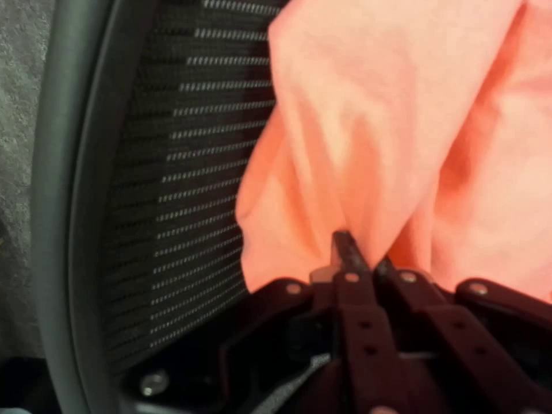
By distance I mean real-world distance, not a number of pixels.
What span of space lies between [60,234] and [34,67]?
1298 mm

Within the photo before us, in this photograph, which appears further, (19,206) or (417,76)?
(19,206)

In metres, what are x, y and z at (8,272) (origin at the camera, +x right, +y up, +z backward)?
(-1.051, -0.259, -1.652)

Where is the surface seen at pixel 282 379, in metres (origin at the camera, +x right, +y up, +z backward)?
(0.002, -0.049, -0.118)

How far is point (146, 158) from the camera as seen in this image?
159mm

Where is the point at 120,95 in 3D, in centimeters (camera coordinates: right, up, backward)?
(-4.9, 3.5, -13.3)

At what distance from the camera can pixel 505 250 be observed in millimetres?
200

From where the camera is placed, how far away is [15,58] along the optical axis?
3.985 ft

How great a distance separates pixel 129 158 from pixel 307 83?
0.07 metres

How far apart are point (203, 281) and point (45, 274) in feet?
0.28

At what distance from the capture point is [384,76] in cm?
15.1

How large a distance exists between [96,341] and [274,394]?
112mm

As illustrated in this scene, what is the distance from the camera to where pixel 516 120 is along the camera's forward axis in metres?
0.18

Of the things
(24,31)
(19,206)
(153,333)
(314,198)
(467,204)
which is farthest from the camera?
(19,206)

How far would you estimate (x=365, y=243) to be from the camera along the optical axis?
15.3 cm

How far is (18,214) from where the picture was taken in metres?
1.50

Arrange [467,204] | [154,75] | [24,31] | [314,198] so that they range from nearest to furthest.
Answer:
[154,75], [314,198], [467,204], [24,31]

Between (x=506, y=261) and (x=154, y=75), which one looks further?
(x=506, y=261)

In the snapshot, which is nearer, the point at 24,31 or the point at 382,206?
the point at 382,206

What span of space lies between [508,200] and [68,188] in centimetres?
18.5

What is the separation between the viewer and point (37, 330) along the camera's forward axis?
5.898 feet

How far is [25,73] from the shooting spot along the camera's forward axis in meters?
1.23

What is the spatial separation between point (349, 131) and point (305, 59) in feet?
0.10
